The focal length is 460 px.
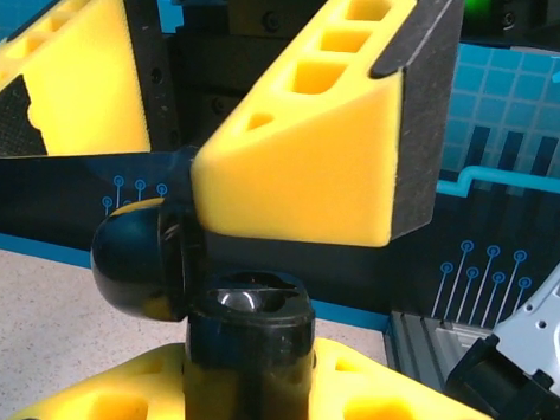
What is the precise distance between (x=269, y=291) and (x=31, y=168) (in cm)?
77.6

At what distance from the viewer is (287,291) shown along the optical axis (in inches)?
3.05

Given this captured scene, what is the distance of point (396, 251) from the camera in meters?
0.701

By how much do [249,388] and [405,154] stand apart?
5.0 cm

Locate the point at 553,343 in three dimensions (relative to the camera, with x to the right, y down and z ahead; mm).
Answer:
(202, 99, 358)

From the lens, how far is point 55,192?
2.423 ft

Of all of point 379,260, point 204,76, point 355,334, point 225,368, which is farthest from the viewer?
point 379,260

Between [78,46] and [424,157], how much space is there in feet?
0.328

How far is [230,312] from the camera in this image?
0.066 meters

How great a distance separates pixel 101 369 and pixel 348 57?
20.11 inches

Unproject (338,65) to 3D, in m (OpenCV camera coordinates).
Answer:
(0.010, -0.026, 0.084)

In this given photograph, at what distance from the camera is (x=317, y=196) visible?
0.083 m

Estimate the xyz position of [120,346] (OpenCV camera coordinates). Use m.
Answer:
(-0.193, 0.164, 0.542)

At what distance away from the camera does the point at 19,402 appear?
1.433 ft

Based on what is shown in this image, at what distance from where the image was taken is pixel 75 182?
2.391ft

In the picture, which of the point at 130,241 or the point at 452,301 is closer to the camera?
the point at 130,241

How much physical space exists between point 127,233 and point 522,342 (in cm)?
38.2

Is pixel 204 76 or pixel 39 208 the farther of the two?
pixel 39 208

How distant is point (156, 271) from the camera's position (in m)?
0.071

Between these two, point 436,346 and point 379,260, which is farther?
point 379,260

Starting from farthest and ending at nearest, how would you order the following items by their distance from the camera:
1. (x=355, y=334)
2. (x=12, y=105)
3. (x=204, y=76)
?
(x=355, y=334)
(x=204, y=76)
(x=12, y=105)

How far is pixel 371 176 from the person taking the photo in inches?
3.29

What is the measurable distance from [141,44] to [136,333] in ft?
1.613
